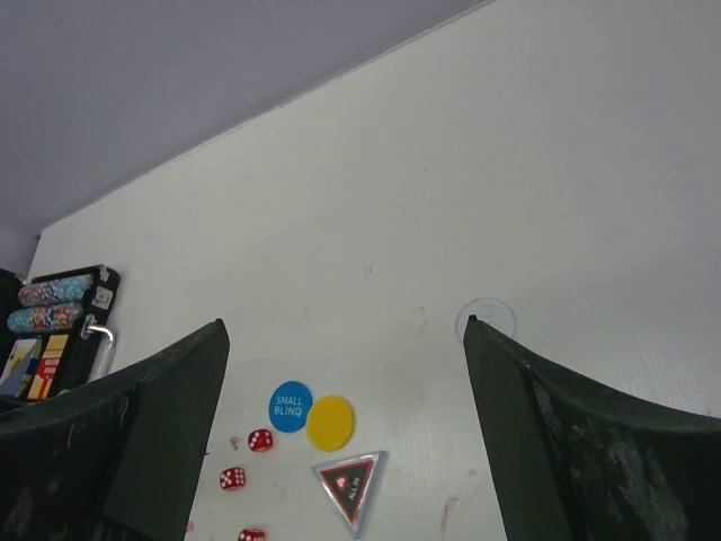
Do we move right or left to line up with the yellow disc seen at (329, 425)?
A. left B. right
A

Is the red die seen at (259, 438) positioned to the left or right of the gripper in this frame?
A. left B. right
A

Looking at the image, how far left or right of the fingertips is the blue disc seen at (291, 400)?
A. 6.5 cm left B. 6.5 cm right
A

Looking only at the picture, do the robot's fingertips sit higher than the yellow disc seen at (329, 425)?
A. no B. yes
B

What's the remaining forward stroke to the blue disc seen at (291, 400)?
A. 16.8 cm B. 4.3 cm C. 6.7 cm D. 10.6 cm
D

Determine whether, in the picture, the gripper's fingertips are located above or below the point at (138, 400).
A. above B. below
A

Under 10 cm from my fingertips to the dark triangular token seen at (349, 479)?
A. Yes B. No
B

